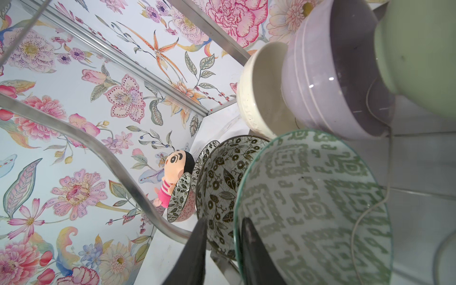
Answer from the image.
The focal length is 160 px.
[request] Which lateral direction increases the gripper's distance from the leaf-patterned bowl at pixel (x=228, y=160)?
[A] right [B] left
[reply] [B]
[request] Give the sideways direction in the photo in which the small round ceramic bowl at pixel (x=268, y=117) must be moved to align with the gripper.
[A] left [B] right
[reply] [A]
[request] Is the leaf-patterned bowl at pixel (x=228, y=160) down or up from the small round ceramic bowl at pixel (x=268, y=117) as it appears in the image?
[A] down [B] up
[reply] [A]
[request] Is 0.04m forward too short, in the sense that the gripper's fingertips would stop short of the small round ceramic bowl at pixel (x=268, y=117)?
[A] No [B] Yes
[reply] [B]
